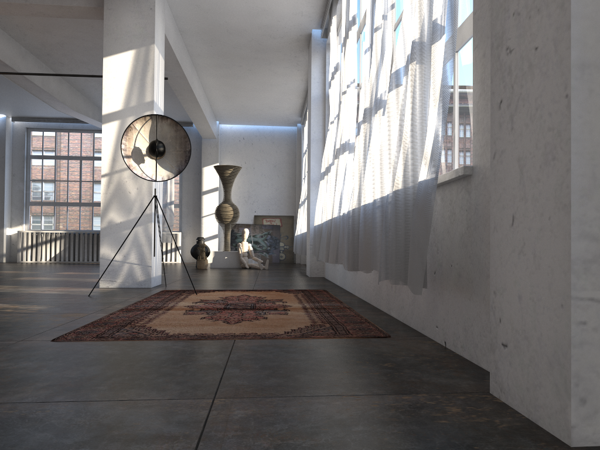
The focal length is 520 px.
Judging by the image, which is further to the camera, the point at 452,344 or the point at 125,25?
the point at 125,25

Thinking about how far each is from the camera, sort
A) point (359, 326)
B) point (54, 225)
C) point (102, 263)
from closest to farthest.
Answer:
point (359, 326) < point (102, 263) < point (54, 225)

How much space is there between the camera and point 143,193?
6.10 m

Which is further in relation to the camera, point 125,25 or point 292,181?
point 292,181

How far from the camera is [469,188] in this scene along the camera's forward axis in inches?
91.5

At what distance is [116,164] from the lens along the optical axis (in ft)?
19.9

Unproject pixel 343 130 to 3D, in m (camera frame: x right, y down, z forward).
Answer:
(0.22, -1.13, 5.58)

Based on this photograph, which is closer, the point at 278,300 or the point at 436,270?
the point at 436,270

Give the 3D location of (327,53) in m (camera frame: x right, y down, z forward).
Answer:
(0.08, -2.95, 8.37)

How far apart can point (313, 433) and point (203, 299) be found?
138 inches

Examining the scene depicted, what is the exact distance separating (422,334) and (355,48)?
3.56 m

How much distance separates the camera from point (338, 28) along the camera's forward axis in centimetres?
765

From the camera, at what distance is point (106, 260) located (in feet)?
19.8

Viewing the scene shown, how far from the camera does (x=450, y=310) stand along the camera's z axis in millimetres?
2554

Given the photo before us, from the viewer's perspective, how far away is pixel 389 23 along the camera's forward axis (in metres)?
3.77

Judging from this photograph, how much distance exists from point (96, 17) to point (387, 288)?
5.27 meters

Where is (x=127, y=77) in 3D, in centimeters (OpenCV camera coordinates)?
(-229, -187, 610)

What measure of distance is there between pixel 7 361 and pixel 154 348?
61 centimetres

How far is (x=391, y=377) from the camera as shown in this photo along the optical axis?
6.57 ft

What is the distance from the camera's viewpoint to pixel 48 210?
14.5 m

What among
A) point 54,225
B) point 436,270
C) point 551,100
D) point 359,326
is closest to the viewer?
point 551,100

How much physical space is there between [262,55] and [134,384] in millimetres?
8493

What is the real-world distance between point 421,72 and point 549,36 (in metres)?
1.30
